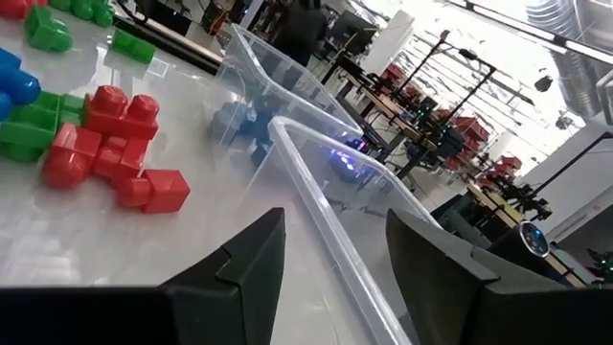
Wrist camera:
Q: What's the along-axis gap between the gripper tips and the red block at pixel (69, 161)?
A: 0.15 m
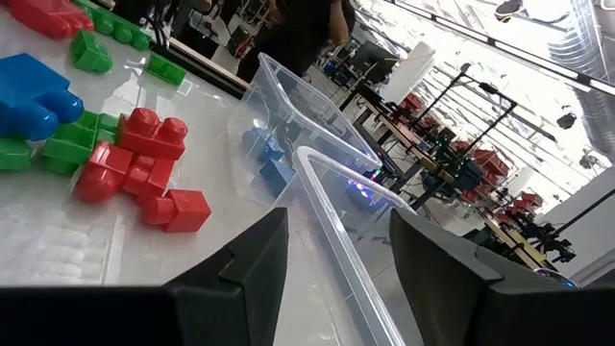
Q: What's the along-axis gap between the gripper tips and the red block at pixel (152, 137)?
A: 0.22 m
